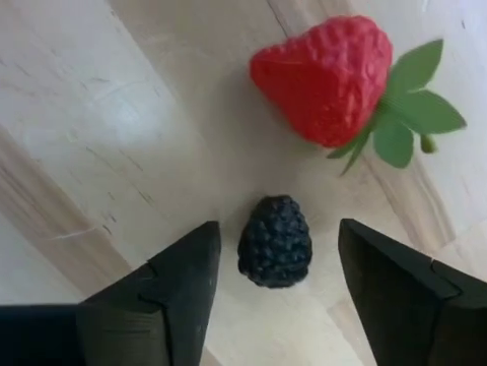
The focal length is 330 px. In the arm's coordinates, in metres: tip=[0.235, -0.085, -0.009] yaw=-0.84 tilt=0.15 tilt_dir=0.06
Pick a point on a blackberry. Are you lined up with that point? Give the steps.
Blackberry: pixel (275, 242)
Where the gripper would land: (286, 237)
Error right in the picture ~ -0.006 m
Error up in the picture ~ 0.003 m
Picture right, in the arm's axes = (cos(yaw), sin(yaw)) = (cos(-0.84), sin(-0.84)) = (0.667, -0.745)
Picture up, in the arm's axes = (-sin(yaw), cos(yaw)) = (0.745, 0.667)
Move = error right * picture right + error up * picture up = -0.006 * (0.667, -0.745) + 0.003 * (0.745, 0.667) = (-0.002, 0.006) m
New position = tip + move = (0.235, -0.085) + (-0.002, 0.006) = (0.233, -0.079) m
Distance to move = sqrt((-0.002)**2 + 0.006**2) = 0.006 m
Lined up (within 0.02 m)? 0.006 < 0.02, so yes
